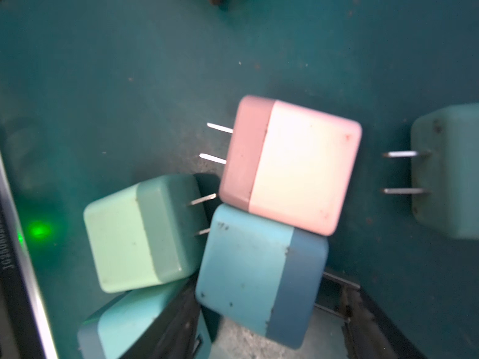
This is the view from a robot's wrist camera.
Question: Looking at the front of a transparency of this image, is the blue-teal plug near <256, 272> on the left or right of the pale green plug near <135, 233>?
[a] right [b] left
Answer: [a]

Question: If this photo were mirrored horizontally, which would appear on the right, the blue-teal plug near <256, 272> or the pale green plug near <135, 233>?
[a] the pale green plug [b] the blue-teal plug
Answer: [a]

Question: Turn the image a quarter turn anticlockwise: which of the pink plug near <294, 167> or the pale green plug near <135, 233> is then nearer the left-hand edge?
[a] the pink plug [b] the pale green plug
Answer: [a]

